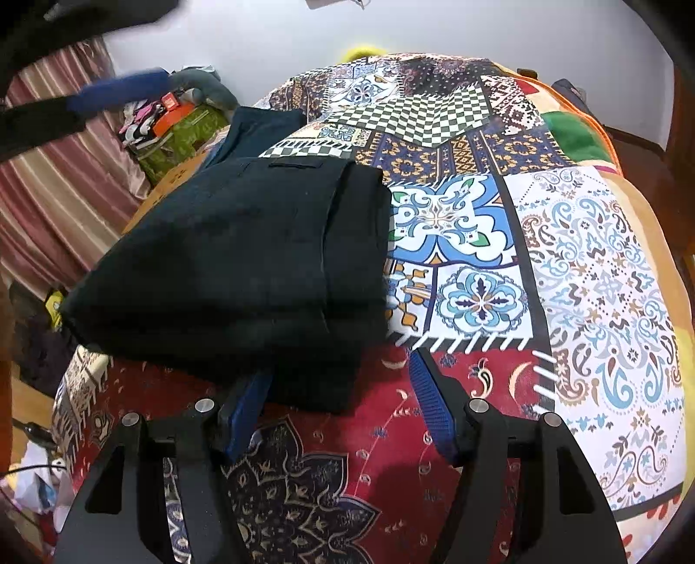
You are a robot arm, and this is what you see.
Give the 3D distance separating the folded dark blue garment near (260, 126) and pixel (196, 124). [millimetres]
1204 millimetres

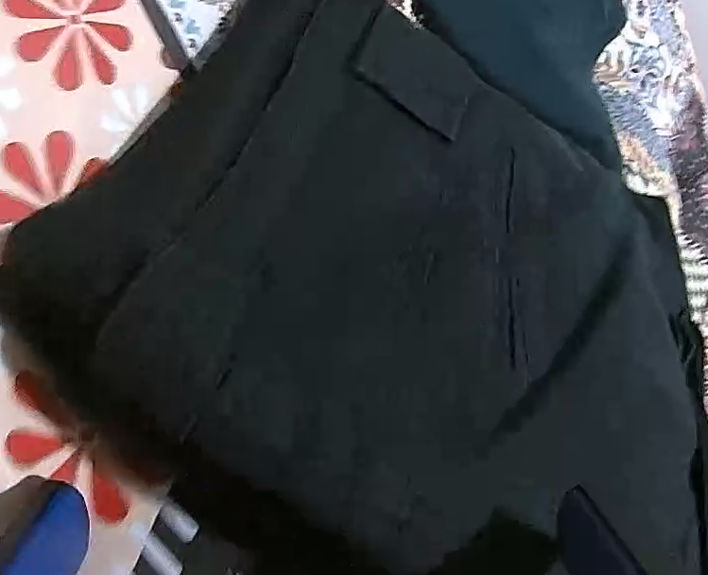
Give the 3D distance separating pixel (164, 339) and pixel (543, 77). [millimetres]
324 millimetres

